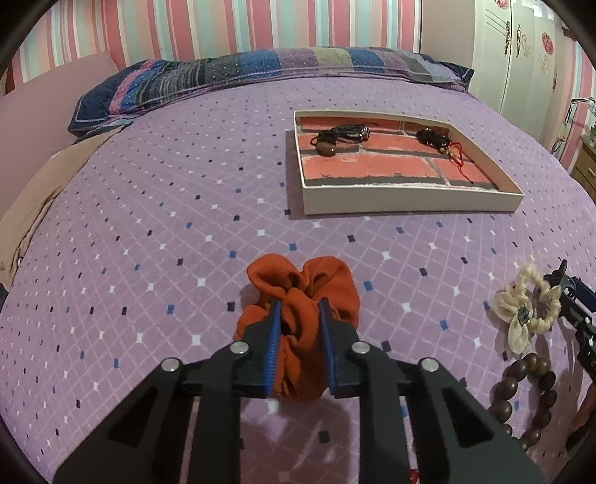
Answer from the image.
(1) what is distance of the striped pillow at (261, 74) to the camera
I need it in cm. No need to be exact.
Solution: 76 cm
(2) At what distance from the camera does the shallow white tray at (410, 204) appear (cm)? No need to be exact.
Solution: 22 cm
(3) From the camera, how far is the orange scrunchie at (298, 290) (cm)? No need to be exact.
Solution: 13 cm
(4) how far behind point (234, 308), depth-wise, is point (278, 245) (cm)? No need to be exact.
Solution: 4 cm
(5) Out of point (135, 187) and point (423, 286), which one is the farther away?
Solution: point (135, 187)
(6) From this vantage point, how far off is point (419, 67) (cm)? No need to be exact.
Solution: 84 cm
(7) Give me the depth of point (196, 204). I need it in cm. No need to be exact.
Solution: 25 cm
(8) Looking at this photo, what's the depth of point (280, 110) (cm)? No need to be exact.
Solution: 46 cm
